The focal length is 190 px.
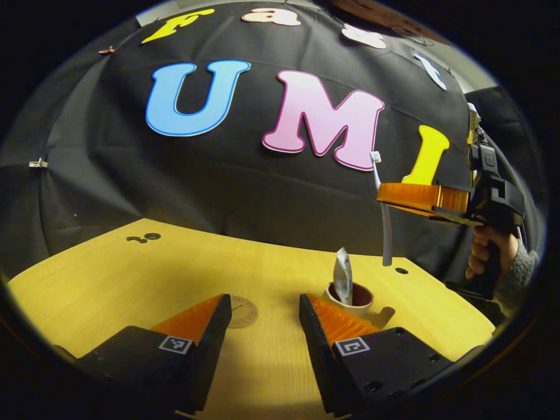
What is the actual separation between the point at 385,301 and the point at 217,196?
0.58 metres

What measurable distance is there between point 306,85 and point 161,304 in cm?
69.9

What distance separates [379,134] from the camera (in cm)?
50.5

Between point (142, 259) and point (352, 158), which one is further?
point (352, 158)

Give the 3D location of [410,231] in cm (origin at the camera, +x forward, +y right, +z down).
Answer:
(63.9, 55.0, 9.8)

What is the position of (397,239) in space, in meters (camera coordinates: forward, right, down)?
(0.647, 0.482, 0.132)

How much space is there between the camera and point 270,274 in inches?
17.08

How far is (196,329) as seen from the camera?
8.1 cm

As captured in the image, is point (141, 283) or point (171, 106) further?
point (171, 106)

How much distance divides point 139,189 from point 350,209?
0.73 m

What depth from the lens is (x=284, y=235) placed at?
630 millimetres

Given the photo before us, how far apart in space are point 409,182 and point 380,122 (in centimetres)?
26.2

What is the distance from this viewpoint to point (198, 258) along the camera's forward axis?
0.44m

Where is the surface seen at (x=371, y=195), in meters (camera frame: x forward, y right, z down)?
(0.578, 0.311, -0.056)

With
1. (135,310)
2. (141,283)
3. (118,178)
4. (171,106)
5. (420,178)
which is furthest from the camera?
(420,178)

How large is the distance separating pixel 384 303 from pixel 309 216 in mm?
375

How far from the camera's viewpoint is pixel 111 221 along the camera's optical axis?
0.50 meters

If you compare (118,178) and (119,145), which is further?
(118,178)

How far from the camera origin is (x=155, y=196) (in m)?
0.54

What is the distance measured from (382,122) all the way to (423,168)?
0.25 meters

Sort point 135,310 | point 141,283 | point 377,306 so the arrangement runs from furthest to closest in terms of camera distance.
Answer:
point 377,306 → point 141,283 → point 135,310

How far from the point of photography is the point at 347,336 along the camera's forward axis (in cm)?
7.8

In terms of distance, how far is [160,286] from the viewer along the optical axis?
278 mm
